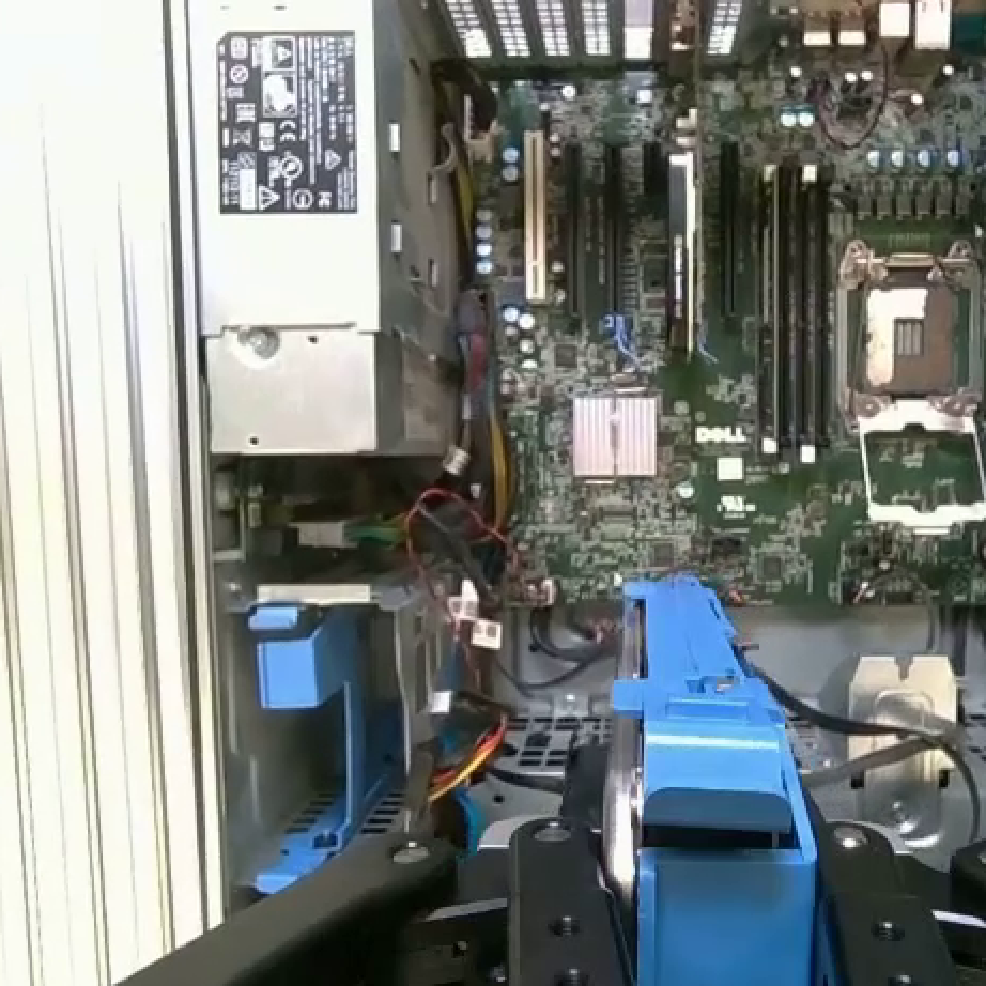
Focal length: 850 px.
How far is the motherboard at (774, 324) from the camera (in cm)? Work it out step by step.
Actual size: about 29.4 cm
Edge pixels: (774, 48), (774, 602)
Size in pixels = 602 - 48 = 554 px
Distance = focal length * actual size / size in pixels = 850 * 29.4 / 554 = 45.1 cm
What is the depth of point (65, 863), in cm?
50.0
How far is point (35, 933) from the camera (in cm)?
50.3
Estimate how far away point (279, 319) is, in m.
0.308
